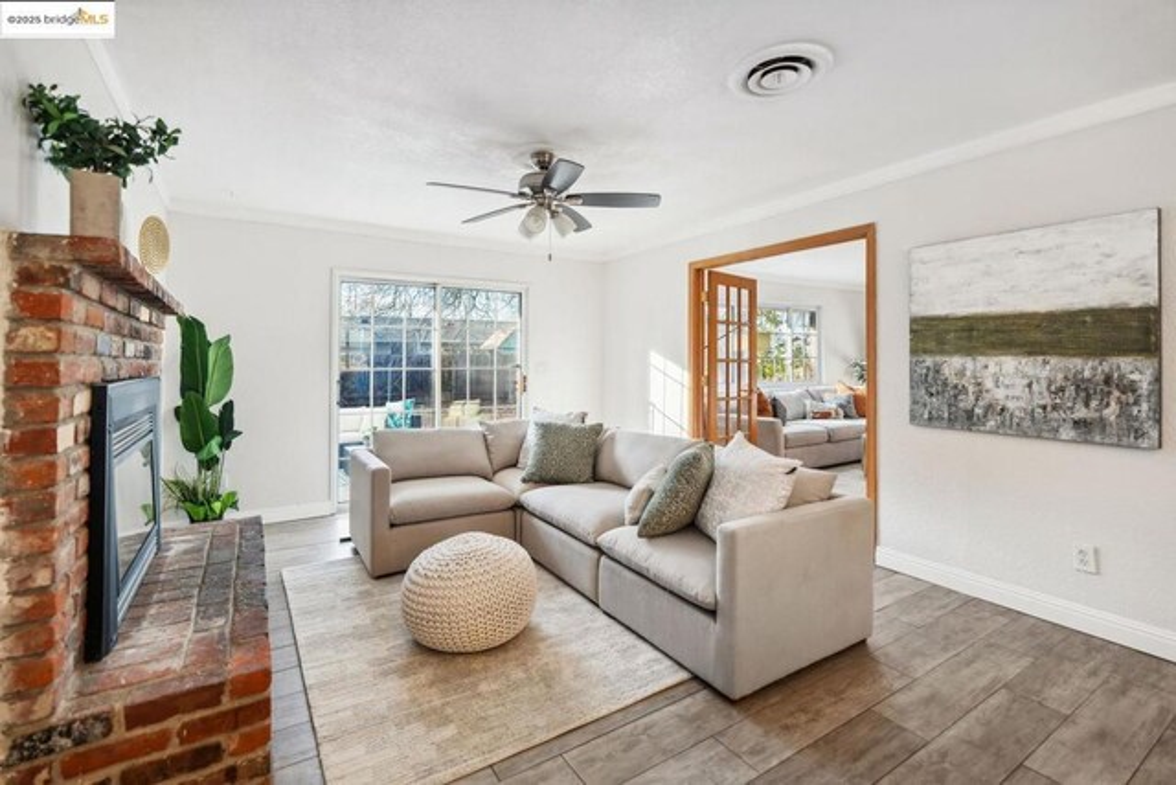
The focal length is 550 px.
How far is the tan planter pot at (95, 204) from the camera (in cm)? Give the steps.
Endpoints: (94, 171), (94, 237)
Physical size ≈ 18.2 cm
Size in pixels = 237 - 171 = 66 px
Distance from the camera = focal length × physical size / size in pixels = 550 × 18.2 / 66 = 151.7 cm
